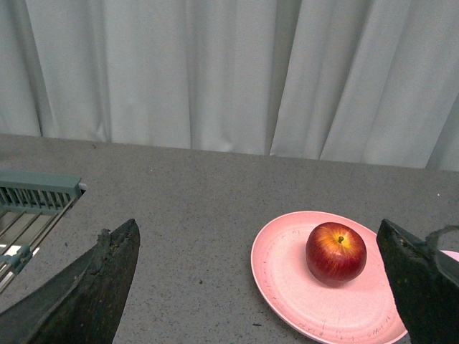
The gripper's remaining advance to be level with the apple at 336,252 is 19.3 centimetres.
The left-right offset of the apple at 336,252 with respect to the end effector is 13.1 centimetres to the right.
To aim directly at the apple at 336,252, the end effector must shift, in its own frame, down.
